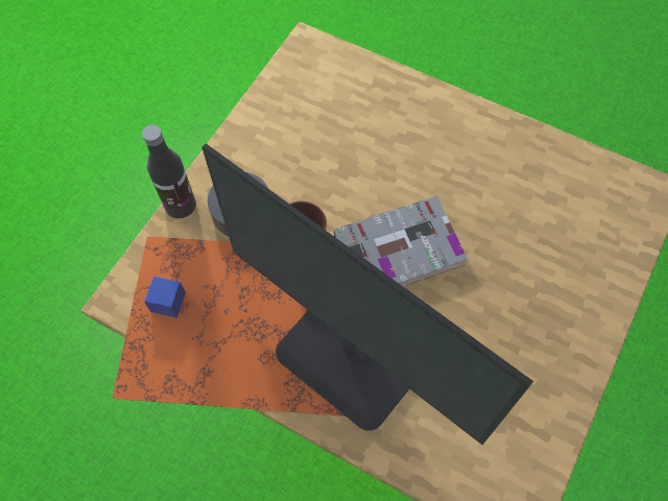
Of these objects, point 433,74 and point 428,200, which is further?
point 433,74

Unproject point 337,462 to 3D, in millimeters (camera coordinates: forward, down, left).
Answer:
(2084, 602, -10)

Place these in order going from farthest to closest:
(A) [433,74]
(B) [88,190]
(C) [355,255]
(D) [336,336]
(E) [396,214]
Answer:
(A) [433,74] > (B) [88,190] > (E) [396,214] > (D) [336,336] > (C) [355,255]

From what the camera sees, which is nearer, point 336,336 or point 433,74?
point 336,336

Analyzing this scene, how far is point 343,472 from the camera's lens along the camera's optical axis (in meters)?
2.072

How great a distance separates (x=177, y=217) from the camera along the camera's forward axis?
1372 millimetres

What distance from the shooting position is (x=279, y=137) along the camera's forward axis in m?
1.455

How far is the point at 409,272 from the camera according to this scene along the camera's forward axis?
128.9cm

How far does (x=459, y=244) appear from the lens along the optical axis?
131.2 centimetres

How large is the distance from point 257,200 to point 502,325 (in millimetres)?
531

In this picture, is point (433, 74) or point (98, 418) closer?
point (98, 418)

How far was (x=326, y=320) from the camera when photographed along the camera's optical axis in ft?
3.849

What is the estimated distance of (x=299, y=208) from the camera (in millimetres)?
1299

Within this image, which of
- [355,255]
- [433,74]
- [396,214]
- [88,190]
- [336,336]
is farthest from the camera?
[433,74]

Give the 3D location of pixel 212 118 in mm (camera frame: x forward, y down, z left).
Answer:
(2625, -471, 434)

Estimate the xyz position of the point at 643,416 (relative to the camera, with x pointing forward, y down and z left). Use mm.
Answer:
(2131, 482, -896)

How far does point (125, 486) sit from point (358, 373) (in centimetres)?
114.0

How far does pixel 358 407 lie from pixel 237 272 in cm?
32.7

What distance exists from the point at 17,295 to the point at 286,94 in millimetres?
1309

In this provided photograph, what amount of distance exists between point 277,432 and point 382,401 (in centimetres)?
99.2

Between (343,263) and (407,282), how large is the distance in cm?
39.1

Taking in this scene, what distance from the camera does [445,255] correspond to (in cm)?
130.3

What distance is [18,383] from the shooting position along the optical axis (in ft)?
7.216
